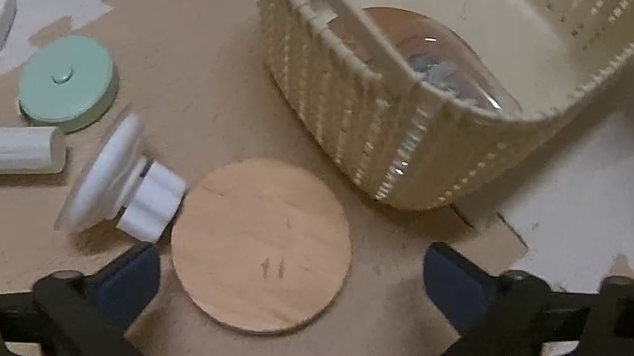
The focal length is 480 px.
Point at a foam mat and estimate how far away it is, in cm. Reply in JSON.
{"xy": [179, 30], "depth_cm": 23.7}
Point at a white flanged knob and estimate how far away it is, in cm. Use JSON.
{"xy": [121, 178], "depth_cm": 16.0}
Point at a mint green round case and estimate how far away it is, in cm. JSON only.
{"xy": [68, 83], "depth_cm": 20.1}
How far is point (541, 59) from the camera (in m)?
0.25
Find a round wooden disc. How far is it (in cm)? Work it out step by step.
Position in the image: (260, 245)
Endpoints: (179, 214), (345, 280)
Span in pixels = √((345 − 179)² + (280 − 214)²) = 179 px
True span ≈ 6.6 cm
Depth = focal length × true span ÷ span in pixels = 480 × 6.6 ÷ 179 = 17.7 cm
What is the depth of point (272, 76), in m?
0.23
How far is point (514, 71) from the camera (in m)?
0.24
